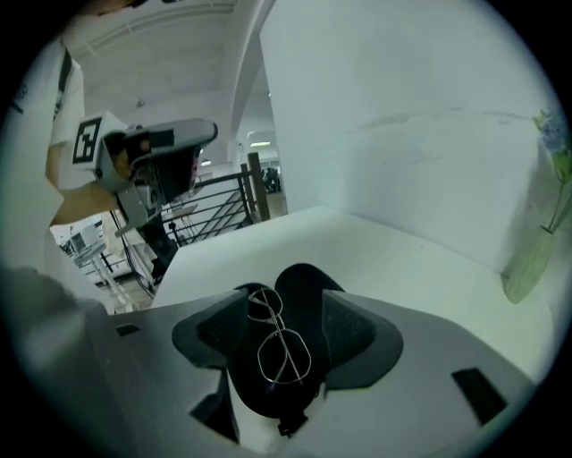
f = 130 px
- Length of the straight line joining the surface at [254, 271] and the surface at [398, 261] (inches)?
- Around 11.0 in, point to point.
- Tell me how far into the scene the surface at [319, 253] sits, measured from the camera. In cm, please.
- Looks like 28.0 cm.
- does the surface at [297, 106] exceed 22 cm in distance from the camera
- Yes.
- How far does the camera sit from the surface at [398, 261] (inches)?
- Its depth is about 8.2 in.
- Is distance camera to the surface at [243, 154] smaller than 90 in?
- No.
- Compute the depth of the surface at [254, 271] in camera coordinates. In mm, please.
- That's 258 mm.
